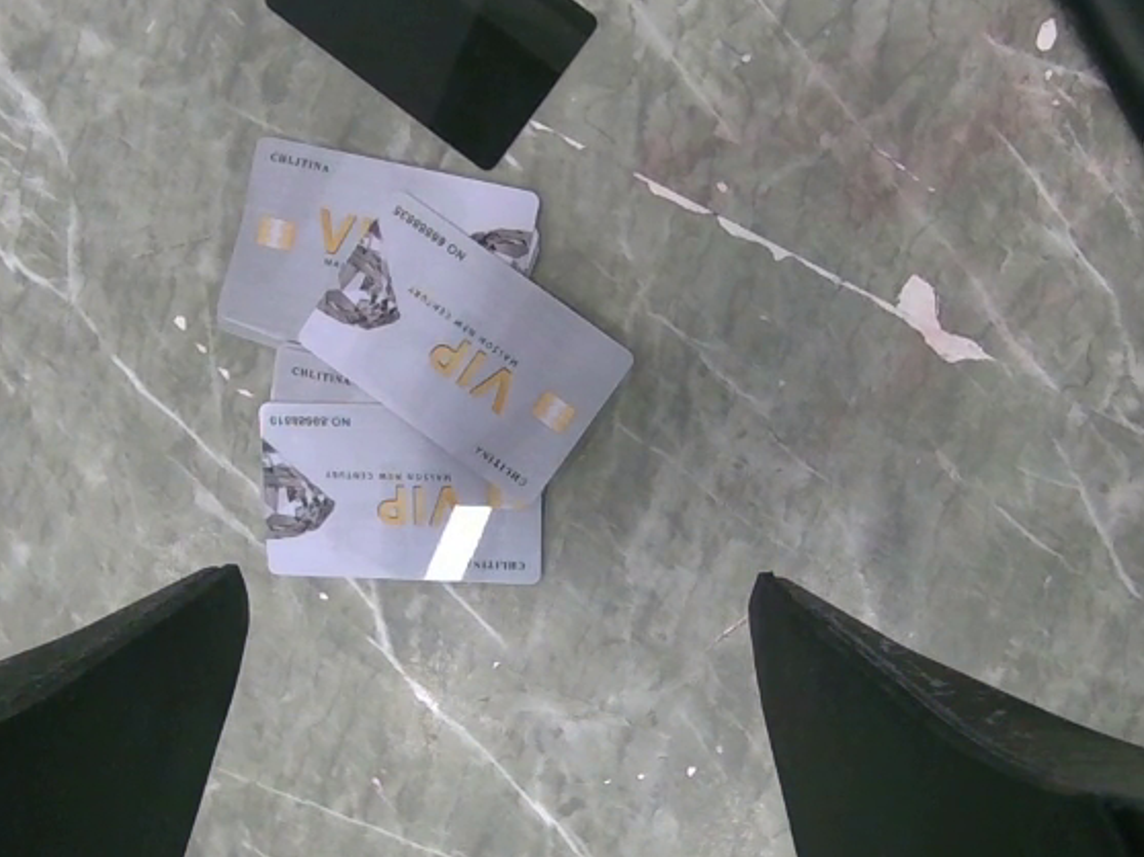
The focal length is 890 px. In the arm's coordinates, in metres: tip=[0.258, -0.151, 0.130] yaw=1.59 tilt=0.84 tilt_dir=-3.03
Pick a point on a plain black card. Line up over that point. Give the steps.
Plain black card: at (464, 54)
Where the gripper would land: (552, 525)
Gap right in the picture ≈ -0.027 m
Gap up in the picture ≈ 0.138 m
Picture right, in the arm's axes = (cos(yaw), sin(yaw)) = (cos(1.59), sin(1.59)) = (-0.019, 1.000)
Picture up, in the arm's axes = (-sin(yaw), cos(yaw)) = (-1.000, -0.019)
Move = gap right × picture right + gap up × picture up = -0.027 × (-0.019, 1.000) + 0.138 × (-1.000, -0.019) = (-0.137, -0.030) m
New position = tip + move = (0.258, -0.151) + (-0.137, -0.030) = (0.121, -0.181) m
Distance to move = √((-0.137)² + (-0.030)²) = 0.140 m
Lined up before moving (within 0.02 m)? 0.140 ≥ 0.02, so no
